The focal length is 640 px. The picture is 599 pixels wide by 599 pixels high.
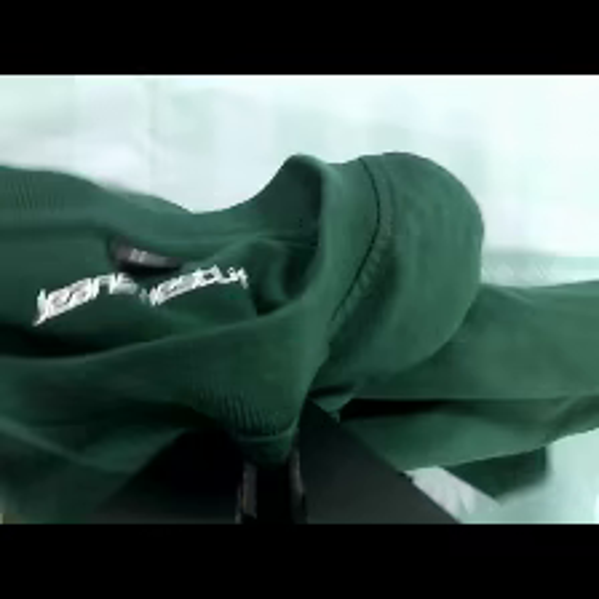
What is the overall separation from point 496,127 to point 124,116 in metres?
0.292

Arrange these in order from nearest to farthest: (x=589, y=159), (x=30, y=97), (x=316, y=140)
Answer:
1. (x=30, y=97)
2. (x=316, y=140)
3. (x=589, y=159)

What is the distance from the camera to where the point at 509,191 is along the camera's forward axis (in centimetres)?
49.4

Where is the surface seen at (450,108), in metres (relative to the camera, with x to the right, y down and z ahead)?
(0.123, -0.145, 0.461)

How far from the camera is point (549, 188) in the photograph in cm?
52.0

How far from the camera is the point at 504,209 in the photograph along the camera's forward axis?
49.0 centimetres

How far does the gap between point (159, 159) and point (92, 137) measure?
1.41 inches

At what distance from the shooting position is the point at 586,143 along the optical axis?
0.547 m

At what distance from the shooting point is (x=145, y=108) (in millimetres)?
337

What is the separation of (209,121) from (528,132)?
0.918ft

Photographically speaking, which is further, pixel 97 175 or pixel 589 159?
pixel 589 159

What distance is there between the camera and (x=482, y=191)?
0.478 meters

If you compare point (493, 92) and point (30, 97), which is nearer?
point (30, 97)

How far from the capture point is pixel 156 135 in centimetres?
33.9

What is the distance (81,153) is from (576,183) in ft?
1.356

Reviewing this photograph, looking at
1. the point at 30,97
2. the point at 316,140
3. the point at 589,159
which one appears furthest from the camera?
the point at 589,159

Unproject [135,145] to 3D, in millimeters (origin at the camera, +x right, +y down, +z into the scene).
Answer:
(-75, -85, 333)

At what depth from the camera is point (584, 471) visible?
550 millimetres

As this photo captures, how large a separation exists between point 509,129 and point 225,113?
9.73 inches

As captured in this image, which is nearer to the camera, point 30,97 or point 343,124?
point 30,97

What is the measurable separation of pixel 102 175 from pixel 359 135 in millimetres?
174

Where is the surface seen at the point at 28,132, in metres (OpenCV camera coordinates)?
(-0.119, -0.084, 0.304)

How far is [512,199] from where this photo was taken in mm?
495
